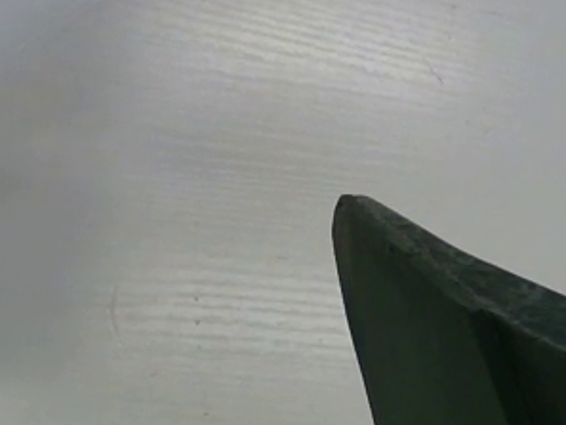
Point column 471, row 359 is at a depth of 0.095 metres.
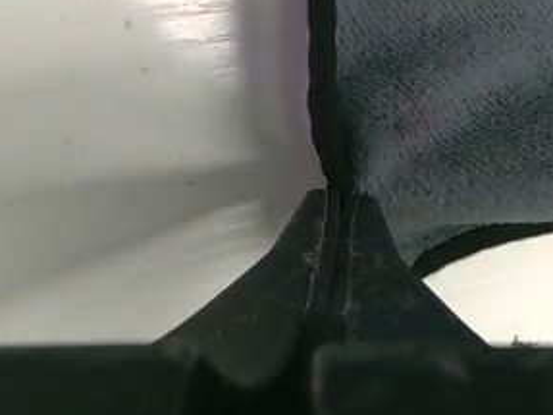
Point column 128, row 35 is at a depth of 0.132 metres.
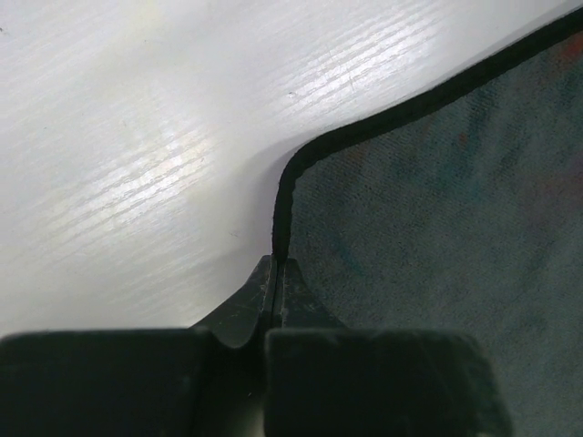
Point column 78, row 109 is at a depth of 0.141 metres.
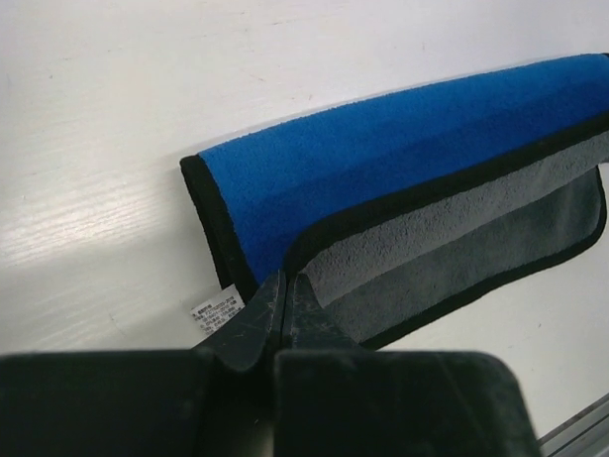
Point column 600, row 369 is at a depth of 0.293 metres.
